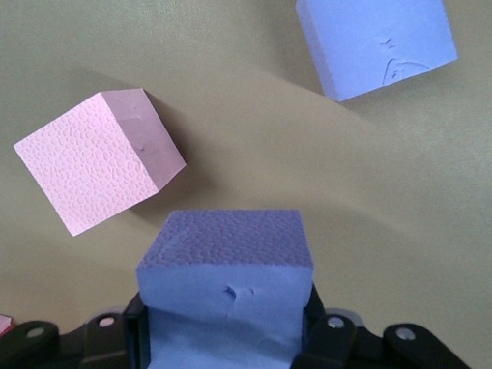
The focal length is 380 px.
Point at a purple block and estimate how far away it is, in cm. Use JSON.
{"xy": [224, 275], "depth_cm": 12.2}
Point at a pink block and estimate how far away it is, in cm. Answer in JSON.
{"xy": [108, 155], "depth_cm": 19.9}
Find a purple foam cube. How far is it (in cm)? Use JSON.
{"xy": [372, 15], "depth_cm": 17.8}
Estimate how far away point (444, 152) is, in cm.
24.8
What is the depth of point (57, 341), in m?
0.11
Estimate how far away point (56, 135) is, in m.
0.20
